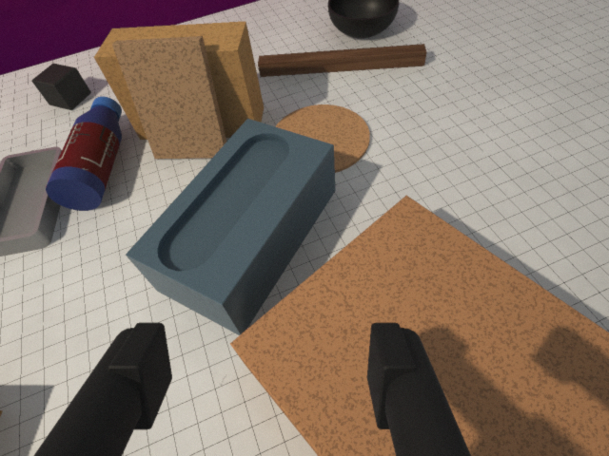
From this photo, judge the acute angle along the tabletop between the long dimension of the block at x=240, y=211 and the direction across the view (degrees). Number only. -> 61
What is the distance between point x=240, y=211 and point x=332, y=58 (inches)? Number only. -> 10.4
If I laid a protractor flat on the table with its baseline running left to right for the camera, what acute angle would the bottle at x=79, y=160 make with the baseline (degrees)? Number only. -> 87
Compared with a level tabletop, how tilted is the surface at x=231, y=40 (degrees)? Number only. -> 0
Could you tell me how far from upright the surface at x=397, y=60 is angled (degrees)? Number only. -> 0
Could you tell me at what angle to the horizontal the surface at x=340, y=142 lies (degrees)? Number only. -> 0
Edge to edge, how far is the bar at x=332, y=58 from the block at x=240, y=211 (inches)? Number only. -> 5.9
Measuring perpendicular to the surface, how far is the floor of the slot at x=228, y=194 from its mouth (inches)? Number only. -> 0.3
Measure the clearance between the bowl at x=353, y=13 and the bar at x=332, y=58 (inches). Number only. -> 1.3
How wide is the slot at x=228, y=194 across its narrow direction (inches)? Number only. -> 1.7
